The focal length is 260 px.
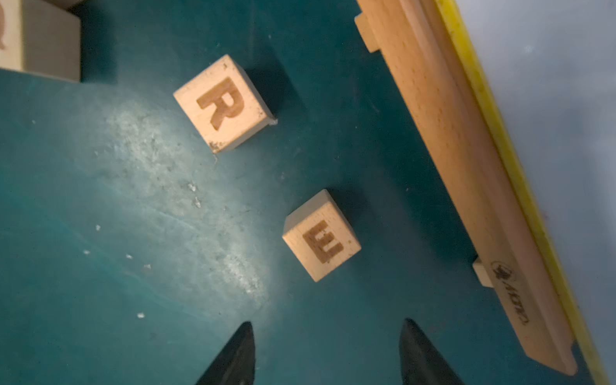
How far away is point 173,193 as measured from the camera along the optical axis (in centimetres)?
15.6

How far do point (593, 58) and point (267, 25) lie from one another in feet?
0.449

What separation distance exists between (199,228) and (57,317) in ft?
0.337

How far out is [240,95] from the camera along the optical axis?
119 mm

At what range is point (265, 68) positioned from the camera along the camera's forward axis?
0.146 m

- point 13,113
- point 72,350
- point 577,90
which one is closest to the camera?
point 577,90

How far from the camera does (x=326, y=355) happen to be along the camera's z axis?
0.176 metres

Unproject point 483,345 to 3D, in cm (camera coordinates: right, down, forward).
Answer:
(12.6, 10.2, 18.0)

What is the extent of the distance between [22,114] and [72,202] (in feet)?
0.159

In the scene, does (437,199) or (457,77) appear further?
(437,199)

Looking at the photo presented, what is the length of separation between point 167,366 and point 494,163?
21.5 cm

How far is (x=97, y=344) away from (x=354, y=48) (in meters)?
0.230

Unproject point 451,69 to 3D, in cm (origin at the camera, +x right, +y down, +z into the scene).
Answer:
(5.3, -4.2, 9.5)

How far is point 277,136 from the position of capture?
0.499 feet

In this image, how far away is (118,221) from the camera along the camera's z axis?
157 millimetres

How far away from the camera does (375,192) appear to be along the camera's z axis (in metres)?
0.160

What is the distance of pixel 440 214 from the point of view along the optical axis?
0.535 feet

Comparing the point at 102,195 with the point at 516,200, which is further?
the point at 102,195

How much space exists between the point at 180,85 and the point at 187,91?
0.034 m

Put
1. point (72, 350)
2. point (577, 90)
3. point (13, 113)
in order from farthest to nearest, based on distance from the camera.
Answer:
point (72, 350), point (13, 113), point (577, 90)

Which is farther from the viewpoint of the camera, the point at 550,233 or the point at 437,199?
the point at 437,199

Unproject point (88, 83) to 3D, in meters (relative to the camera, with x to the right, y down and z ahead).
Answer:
(-0.116, -0.054, 0.145)

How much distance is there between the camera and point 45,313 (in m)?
0.165
